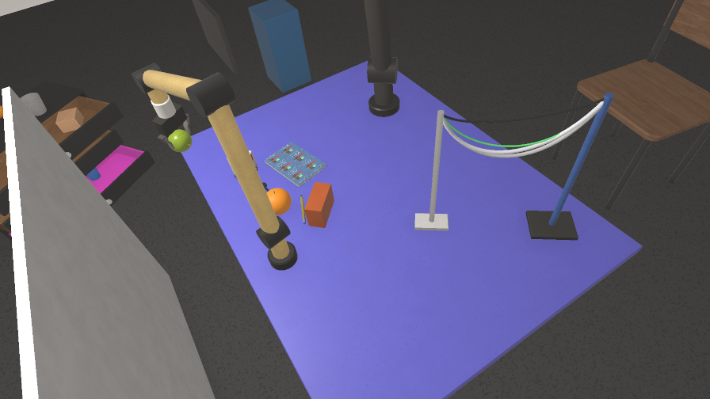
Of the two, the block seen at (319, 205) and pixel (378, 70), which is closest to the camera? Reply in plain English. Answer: Of the block seen at (319, 205) and pixel (378, 70), nearest the camera position is the block seen at (319, 205).
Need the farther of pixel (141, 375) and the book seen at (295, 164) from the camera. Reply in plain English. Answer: In this photo, of pixel (141, 375) and the book seen at (295, 164), the more distant one is the book seen at (295, 164).
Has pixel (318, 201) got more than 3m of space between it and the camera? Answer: no
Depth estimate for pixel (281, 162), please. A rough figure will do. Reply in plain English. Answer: Measured from the camera, pixel (281, 162) is 1.4m away.
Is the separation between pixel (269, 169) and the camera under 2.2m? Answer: yes
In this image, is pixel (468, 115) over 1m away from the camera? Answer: yes
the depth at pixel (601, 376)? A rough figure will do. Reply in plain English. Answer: The camera is separated from pixel (601, 376) by 1.5m.
